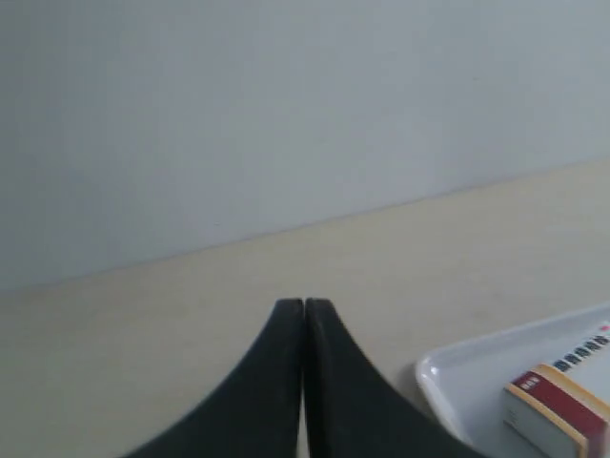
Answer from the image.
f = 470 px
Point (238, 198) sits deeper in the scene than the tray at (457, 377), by 11.3 in.
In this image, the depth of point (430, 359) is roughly 16.2 in.
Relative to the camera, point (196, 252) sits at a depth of 27.7 in.
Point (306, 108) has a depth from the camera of 25.5 in.
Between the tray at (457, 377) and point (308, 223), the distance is 14.4 in.
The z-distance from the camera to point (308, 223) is 28.4 in.
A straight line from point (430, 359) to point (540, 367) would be 3.6 in long.
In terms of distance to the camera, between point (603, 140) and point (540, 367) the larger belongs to point (603, 140).
